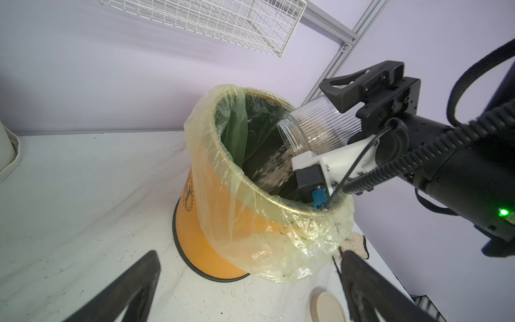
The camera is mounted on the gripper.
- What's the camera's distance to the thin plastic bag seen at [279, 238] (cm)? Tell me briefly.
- Its depth is about 18.2 cm.
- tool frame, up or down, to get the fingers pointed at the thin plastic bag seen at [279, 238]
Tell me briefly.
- Go down.
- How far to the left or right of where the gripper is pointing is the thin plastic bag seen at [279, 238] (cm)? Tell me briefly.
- Best guess: 2.6 cm right.
